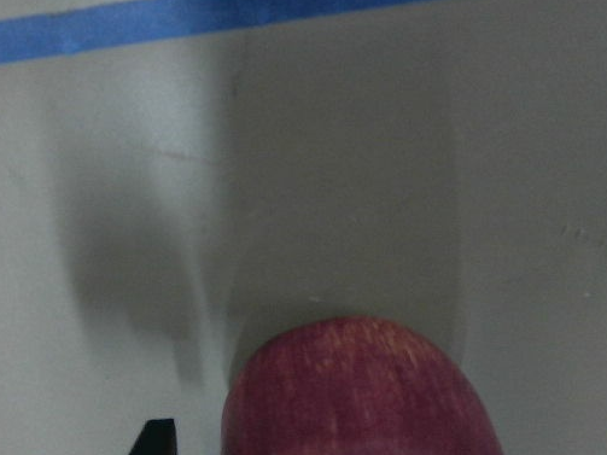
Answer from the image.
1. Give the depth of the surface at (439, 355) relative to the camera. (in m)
~0.163 m
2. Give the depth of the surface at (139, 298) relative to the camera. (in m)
~0.163 m
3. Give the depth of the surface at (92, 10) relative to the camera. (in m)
~0.136 m
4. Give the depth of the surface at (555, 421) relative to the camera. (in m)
~0.190 m
